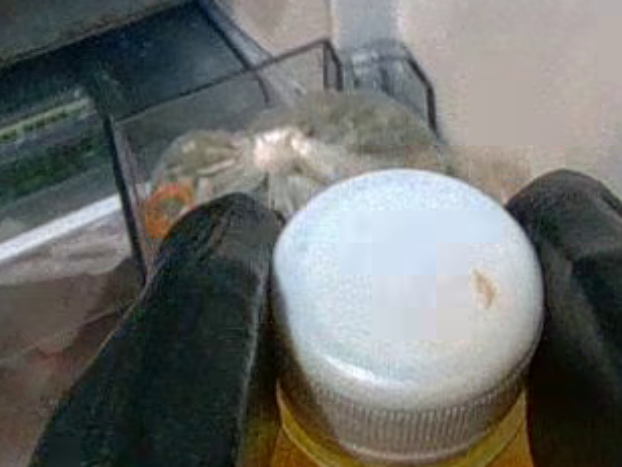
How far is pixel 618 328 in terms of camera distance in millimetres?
68

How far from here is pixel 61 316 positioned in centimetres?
43.7

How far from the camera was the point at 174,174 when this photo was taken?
0.265 m

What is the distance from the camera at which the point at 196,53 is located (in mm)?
454

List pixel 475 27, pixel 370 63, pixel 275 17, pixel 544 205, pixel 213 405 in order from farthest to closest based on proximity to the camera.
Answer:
1. pixel 275 17
2. pixel 370 63
3. pixel 475 27
4. pixel 544 205
5. pixel 213 405

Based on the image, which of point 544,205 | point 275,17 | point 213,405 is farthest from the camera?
point 275,17

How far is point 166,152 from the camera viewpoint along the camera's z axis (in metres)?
0.278

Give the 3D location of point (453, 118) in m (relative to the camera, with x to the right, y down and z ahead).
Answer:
(0.046, -0.038, 0.264)

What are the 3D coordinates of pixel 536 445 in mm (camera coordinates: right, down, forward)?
(23, 22, 85)

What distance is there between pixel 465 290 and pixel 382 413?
0.014m

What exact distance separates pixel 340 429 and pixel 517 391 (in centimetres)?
1.8

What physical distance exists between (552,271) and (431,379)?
1.6 cm

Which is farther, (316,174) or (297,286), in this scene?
(316,174)

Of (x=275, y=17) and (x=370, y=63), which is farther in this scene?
(x=275, y=17)

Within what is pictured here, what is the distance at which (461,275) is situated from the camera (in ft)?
0.258

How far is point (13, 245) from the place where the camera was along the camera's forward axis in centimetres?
38.5

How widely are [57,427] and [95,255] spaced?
34.0cm

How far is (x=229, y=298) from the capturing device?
7.3 centimetres

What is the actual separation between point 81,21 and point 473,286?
420mm

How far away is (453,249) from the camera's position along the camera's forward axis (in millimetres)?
80

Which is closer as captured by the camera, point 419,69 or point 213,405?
point 213,405

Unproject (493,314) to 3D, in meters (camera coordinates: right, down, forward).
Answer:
(0.017, 0.007, 0.077)
